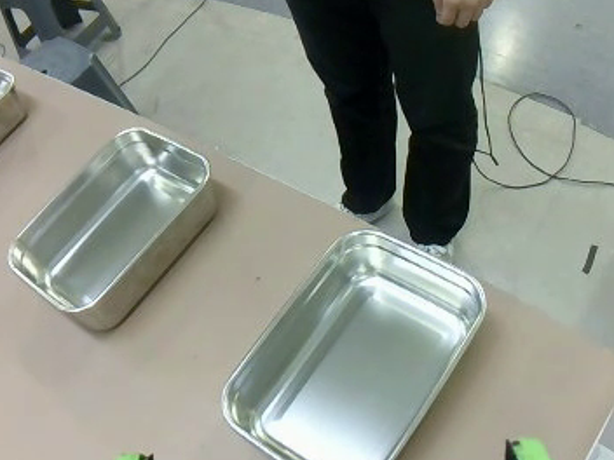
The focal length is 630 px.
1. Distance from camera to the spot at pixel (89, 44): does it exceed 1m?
yes
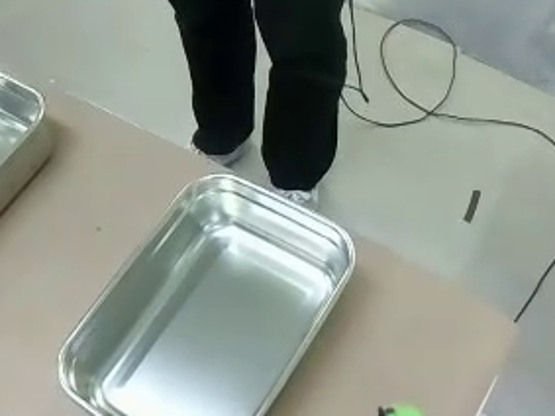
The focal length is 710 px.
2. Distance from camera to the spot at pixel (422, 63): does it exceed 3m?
no
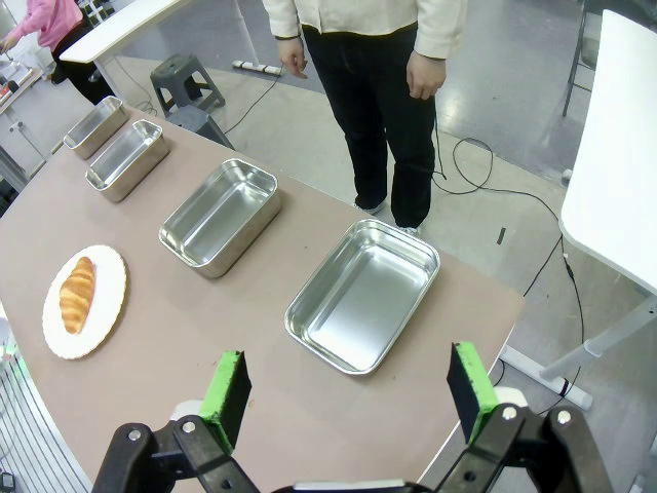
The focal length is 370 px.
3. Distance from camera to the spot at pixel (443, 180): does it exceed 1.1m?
yes
